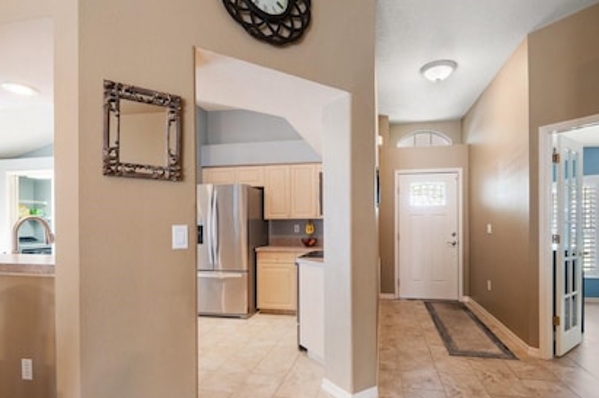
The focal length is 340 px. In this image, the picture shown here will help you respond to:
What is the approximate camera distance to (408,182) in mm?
5376

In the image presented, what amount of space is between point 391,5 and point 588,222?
4.80 meters

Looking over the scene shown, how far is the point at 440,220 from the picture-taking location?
5.19 meters

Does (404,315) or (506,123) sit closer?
(506,123)

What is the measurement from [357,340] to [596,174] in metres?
5.34

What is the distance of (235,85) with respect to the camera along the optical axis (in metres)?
2.26

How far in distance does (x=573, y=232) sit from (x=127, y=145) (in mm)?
3726

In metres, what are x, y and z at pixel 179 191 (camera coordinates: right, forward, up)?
(-0.57, 1.68, 0.03)

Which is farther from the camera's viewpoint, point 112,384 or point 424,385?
point 424,385

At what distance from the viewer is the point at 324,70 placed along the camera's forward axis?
7.23ft

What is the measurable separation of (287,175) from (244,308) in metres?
2.00

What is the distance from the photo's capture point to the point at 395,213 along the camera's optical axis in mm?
5365

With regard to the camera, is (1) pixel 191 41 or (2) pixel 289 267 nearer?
(1) pixel 191 41

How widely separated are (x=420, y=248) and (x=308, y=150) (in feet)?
7.75

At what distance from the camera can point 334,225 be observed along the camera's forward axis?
2.36 m

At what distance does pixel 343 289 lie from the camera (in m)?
2.25

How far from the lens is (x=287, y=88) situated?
2.27 meters

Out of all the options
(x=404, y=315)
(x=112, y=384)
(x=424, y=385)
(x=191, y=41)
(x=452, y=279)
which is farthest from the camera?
(x=452, y=279)

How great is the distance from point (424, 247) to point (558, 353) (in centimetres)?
254

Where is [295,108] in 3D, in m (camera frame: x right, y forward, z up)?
(-0.02, 2.66, 0.68)

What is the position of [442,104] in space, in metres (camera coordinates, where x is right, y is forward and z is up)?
(2.13, 4.97, 1.38)

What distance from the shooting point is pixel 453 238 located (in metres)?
5.10

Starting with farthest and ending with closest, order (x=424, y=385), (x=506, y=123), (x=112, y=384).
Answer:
(x=506, y=123) → (x=424, y=385) → (x=112, y=384)
